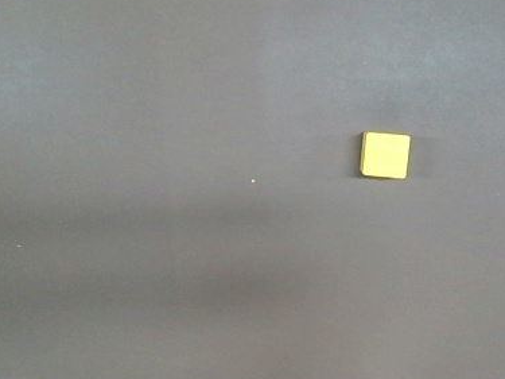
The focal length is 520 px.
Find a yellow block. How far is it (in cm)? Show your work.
Location: (384, 150)
Opposite edges: (362, 153), (408, 157)
Span in pixels = √((408 - 362)² + (157 - 153)²) = 46 px
Physical span ≈ 5.2 cm
Depth = focal length · physical span / span in pixels = 520 · 5.2 / 46 = 58.8 cm
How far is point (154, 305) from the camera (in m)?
0.685
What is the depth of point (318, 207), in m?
0.656
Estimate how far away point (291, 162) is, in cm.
64.5
